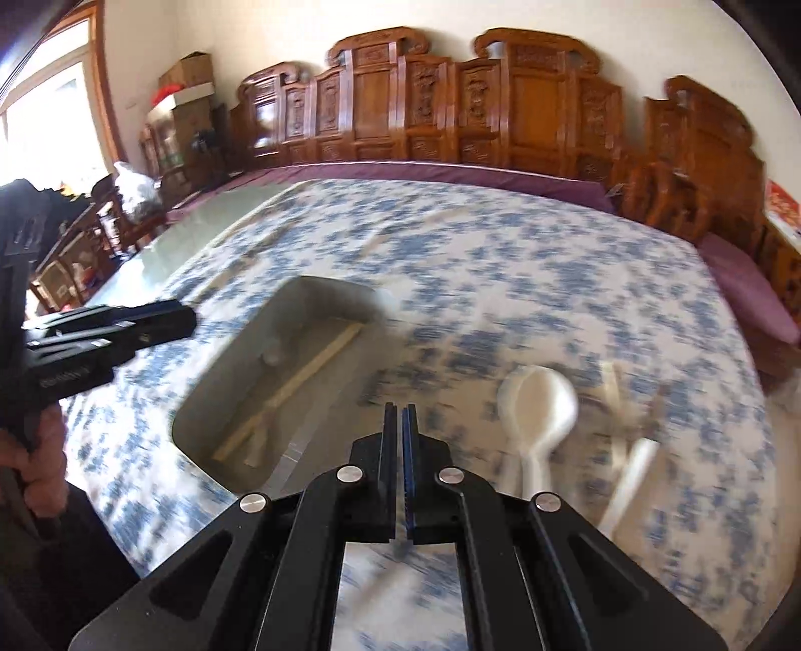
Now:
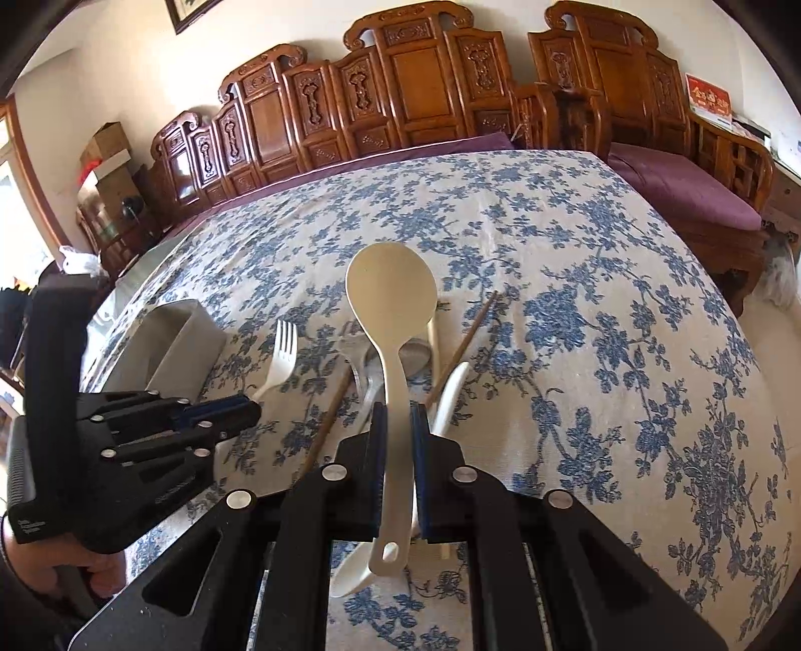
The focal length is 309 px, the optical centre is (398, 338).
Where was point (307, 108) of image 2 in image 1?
[418, 98]
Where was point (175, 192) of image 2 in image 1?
[252, 139]
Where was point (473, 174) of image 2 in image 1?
[605, 238]
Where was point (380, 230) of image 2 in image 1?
[542, 272]
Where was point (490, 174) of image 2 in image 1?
[619, 243]
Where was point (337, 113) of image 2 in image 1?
[447, 113]
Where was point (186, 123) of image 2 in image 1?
[283, 75]
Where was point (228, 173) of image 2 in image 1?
[316, 137]
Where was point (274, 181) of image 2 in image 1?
[365, 159]
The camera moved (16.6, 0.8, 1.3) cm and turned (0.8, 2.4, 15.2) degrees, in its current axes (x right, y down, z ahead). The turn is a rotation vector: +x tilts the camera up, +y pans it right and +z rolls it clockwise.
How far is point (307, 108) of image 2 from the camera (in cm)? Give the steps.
In image 1: (418, 98)
Lens distortion: too large to triangulate
Estimated depth: about 101.1 cm
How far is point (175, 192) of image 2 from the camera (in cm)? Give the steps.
In image 1: (252, 139)
Lens distortion: too large to triangulate
Estimated depth: about 137.0 cm
